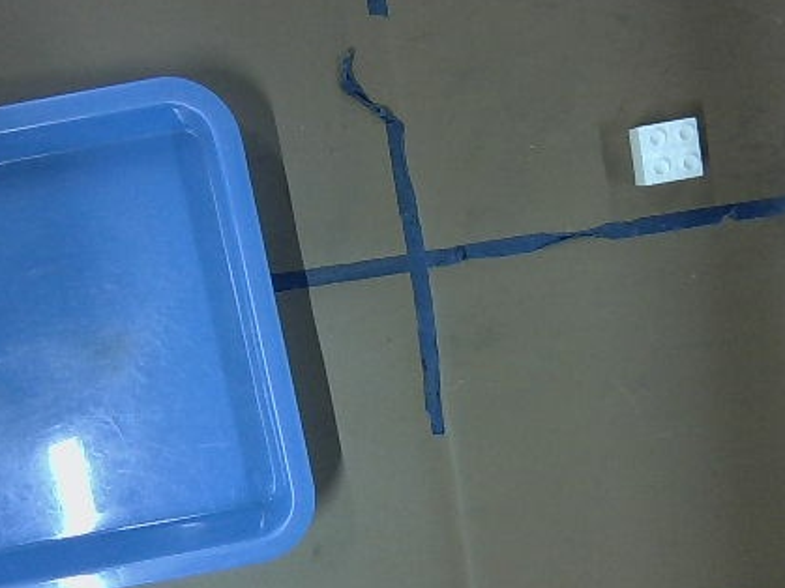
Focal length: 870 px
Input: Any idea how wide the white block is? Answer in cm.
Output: To grasp the white block, the gripper must open about 3.6 centimeters.
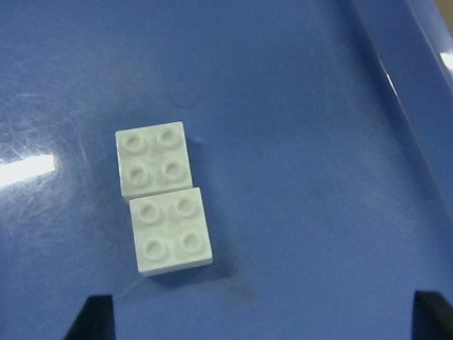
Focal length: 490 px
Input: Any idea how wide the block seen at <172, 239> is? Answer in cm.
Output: To grasp the block seen at <172, 239>, the gripper must open about 3.2 centimeters.
